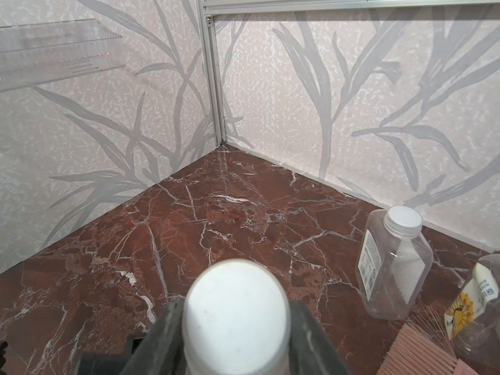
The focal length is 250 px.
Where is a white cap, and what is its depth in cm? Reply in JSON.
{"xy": [237, 333], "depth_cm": 7.7}
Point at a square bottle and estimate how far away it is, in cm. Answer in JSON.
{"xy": [390, 264], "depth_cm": 32.3}
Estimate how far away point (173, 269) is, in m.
0.488
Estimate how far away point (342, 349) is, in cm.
35.5
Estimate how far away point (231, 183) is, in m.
0.690
